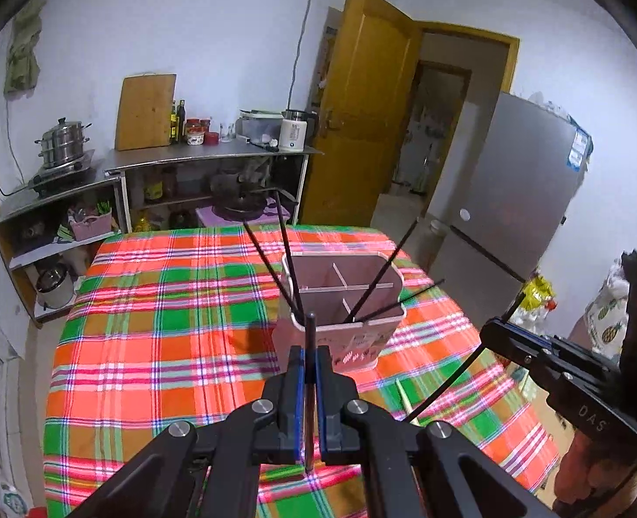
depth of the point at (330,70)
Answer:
about 1.34 m
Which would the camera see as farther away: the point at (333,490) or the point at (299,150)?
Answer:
the point at (299,150)
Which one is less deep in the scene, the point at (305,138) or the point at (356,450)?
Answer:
the point at (356,450)
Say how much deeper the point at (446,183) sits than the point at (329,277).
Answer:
about 2.51 m
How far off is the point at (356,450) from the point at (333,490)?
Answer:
about 0.25 m
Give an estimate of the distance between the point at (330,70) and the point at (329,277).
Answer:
about 1.53 m
